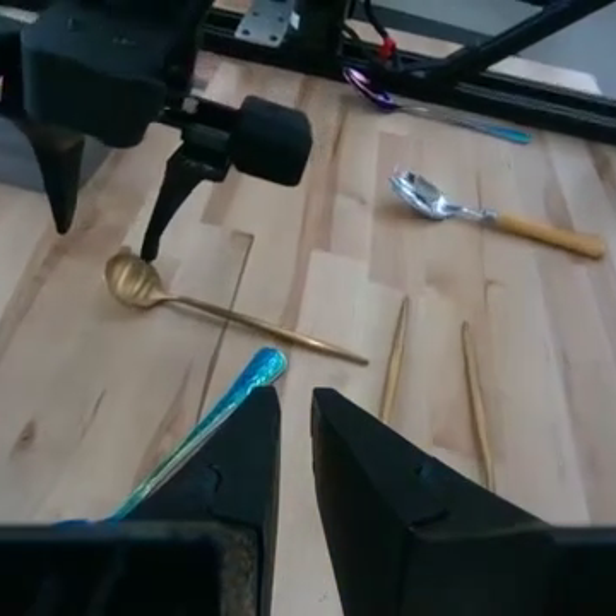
Question: depth of the gold spoon at pixel (132, 279)
Answer in a sentence.
Answer: The camera depth at the gold spoon at pixel (132, 279) is 35.0 cm.

Question: Should the end effector go left or right so it's aligned with the gold spoon at pixel (132, 279)? Answer in a sentence.
Answer: To reach the gold spoon at pixel (132, 279), the hand has to go left.

